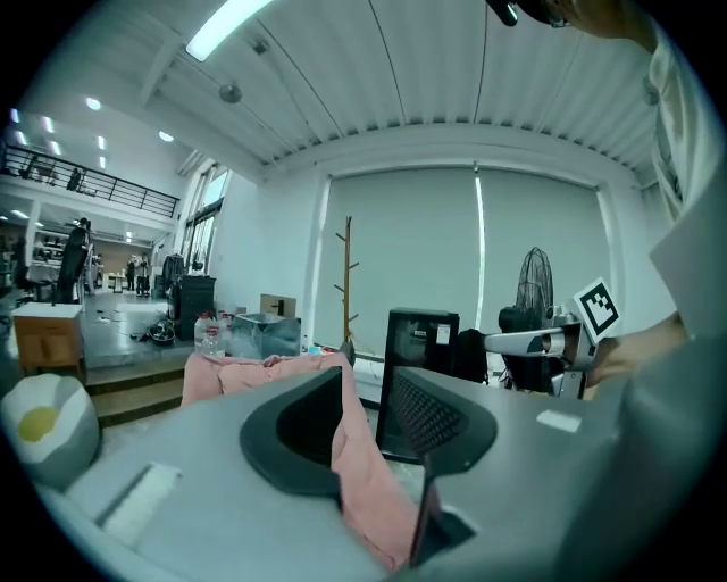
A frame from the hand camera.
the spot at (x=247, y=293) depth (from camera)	2.09 m
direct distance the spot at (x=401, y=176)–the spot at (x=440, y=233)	0.81 m
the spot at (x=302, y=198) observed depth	1.90 m
